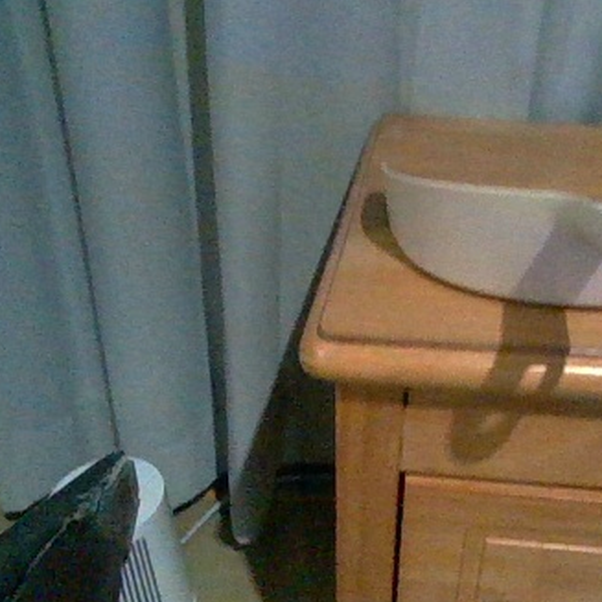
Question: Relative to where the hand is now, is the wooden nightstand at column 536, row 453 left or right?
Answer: right

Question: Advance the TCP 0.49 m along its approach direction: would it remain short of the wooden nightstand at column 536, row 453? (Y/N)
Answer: N

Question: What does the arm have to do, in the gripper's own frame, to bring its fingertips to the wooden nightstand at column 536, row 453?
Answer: right 0.082 m, down 0.177 m, forward 0.220 m

